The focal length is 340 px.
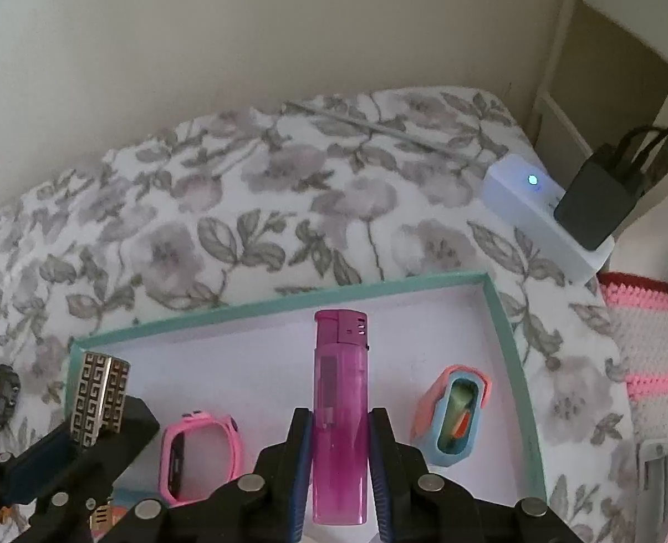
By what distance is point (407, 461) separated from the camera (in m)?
0.084

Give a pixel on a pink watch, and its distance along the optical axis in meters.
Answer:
[197, 459], 0.176 meters

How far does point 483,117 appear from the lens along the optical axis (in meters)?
0.324

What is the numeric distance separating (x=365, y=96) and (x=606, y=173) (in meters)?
0.271

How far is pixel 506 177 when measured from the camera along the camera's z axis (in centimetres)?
23.7

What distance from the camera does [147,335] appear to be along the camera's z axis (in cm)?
20.5

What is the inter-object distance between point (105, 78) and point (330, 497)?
1.633 ft

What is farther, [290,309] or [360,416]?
[290,309]

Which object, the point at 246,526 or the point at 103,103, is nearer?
the point at 246,526

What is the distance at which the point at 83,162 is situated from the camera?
1.223 feet

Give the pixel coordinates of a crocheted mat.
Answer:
[652,336]

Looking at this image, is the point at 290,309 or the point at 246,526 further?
the point at 290,309

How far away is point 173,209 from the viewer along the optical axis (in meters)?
0.287

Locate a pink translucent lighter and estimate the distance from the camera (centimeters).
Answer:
(339, 382), 11.7 centimeters

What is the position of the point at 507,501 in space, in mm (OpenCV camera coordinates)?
(103, 129, 147)

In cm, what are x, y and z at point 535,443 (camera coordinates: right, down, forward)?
(10.9, 8.7, 14.1)

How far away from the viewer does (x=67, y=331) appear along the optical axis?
0.771 ft

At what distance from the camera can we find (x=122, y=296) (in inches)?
9.63

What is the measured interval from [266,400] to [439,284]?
126 mm

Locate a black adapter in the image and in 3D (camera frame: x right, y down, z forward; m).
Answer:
(598,199), at (0.166, -0.054, 0.167)

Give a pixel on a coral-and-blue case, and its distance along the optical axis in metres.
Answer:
(452, 420), 0.119 metres

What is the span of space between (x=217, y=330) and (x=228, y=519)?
0.165 m
